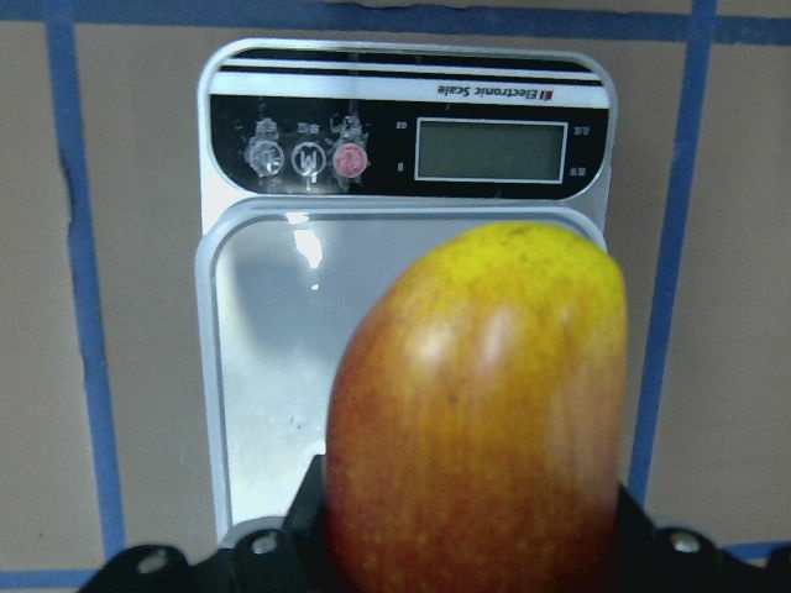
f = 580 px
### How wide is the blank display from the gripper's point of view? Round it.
~2 cm

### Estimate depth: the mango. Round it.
~10 cm

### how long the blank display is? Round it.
~6 cm

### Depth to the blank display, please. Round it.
~23 cm

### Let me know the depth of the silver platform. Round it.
~24 cm

